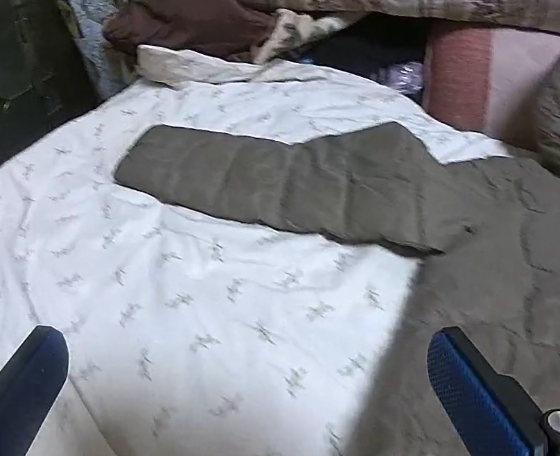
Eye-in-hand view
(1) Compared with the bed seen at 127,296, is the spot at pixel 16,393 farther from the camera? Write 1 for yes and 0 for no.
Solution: 0
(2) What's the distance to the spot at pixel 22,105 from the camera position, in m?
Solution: Roughly 0.848m
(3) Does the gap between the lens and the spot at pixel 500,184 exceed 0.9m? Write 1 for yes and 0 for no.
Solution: 0
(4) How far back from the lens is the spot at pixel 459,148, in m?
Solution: Roughly 0.579m
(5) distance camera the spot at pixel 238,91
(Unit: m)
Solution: Roughly 0.675m
